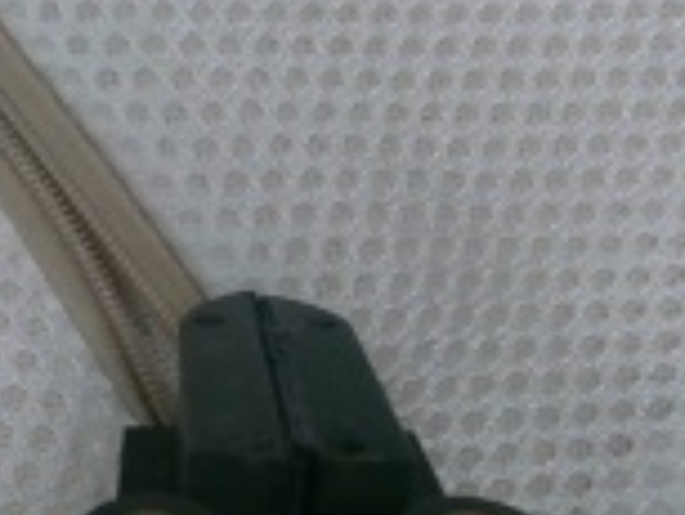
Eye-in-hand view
Input: Compare the depth of pixel [405, 378] and pixel [499, 512]. Which is farther?
Output: Pixel [405, 378].
Input: Depth-wise, pixel [15, 396] or pixel [221, 100]: which comes first?
Output: Pixel [15, 396].
Input: camera to pixel [664, 454] distance pls
Output: 119 millimetres.
Input: How far from the camera would you say pixel [669, 503] is?
Output: 119 millimetres.
Input: What distance is pixel [579, 356] from the camera at?
Output: 109 millimetres.
